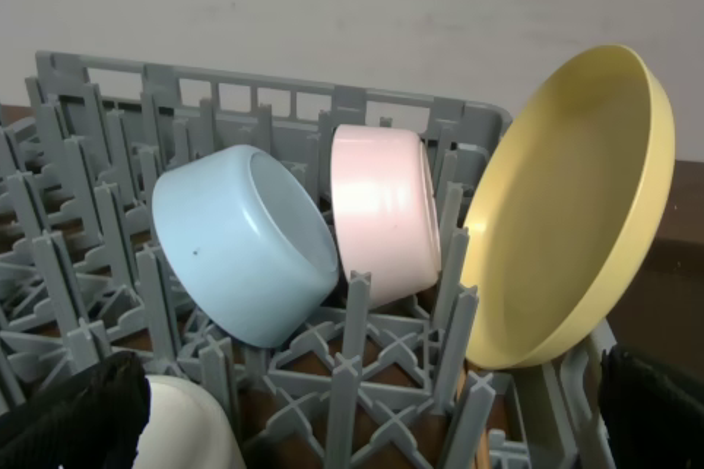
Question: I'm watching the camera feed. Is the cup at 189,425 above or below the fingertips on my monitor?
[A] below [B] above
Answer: [A] below

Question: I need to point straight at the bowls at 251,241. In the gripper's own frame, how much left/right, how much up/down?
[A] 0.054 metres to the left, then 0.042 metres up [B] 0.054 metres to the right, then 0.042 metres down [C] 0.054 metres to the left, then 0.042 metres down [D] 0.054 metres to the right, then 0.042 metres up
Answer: [C] 0.054 metres to the left, then 0.042 metres down

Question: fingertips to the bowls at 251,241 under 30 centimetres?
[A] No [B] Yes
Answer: [B] Yes

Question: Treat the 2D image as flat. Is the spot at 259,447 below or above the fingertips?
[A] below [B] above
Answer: [A] below

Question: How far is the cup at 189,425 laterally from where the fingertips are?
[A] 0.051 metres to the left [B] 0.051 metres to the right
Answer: [A] 0.051 metres to the left

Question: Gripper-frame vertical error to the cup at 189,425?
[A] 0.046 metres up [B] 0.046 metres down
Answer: [B] 0.046 metres down

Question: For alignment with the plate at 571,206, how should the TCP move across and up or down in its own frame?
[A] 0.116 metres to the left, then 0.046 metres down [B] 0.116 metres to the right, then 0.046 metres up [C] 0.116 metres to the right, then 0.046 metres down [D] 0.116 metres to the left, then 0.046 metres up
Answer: [C] 0.116 metres to the right, then 0.046 metres down

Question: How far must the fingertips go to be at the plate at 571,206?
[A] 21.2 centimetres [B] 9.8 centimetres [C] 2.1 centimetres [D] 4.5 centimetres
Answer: [A] 21.2 centimetres

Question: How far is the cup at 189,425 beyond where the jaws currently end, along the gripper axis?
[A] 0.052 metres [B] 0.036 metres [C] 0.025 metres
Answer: [C] 0.025 metres

